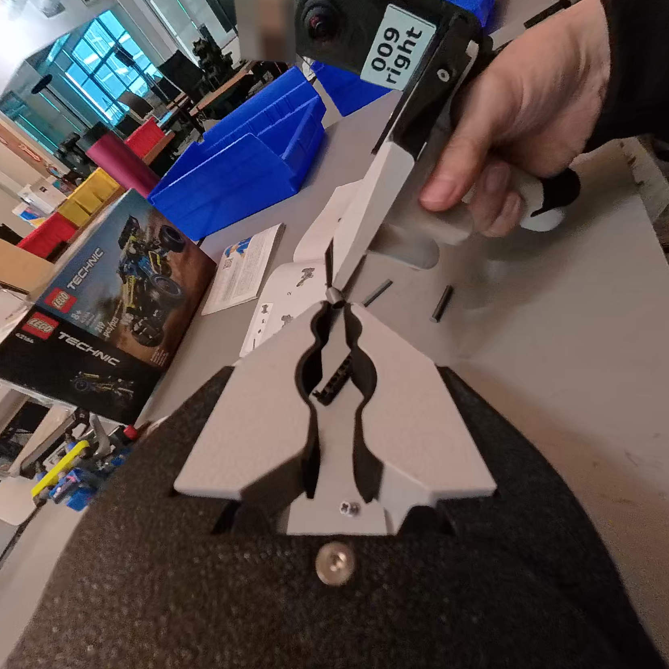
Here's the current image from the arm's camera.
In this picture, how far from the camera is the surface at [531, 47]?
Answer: 15.5 cm
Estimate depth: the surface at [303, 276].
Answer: 32.5 cm
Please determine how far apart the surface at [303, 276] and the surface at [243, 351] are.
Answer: 9.8 cm
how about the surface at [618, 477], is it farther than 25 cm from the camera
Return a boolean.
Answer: False
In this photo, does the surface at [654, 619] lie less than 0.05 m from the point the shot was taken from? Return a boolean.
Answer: False
